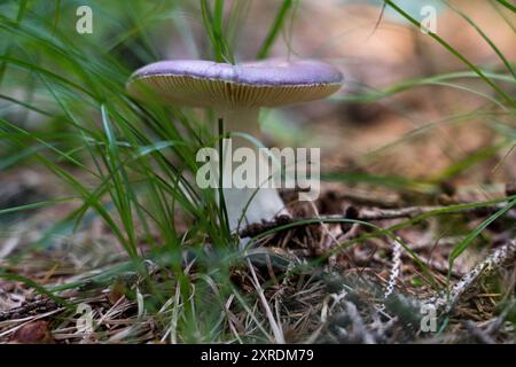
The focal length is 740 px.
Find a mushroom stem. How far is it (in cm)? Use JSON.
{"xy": [256, 193], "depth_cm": 29.8}
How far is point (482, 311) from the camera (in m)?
0.254
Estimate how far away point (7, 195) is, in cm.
39.2
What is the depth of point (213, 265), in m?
0.258
